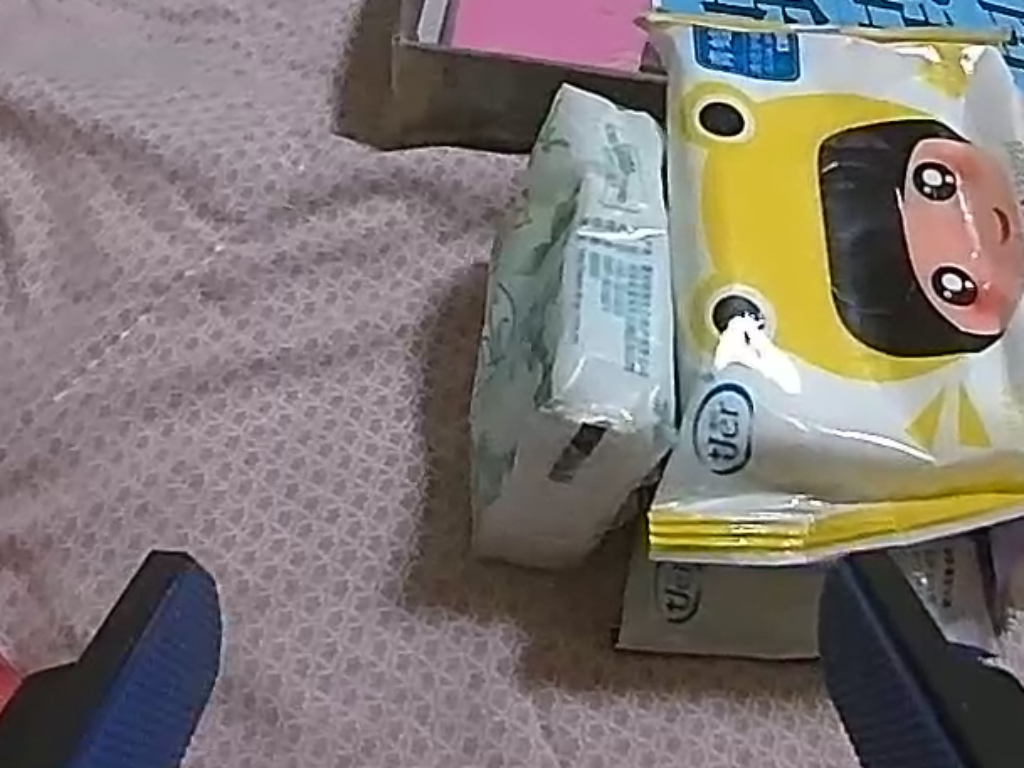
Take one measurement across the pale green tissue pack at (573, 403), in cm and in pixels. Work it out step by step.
Actual size ≈ 8.8 cm
Edges: (554, 570), (608, 101)
Size in the image = √((608 − 554)² + (570 − 101)²) = 472 px
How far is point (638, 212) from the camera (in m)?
0.179
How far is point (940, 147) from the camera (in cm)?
18.9
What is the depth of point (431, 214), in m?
0.233
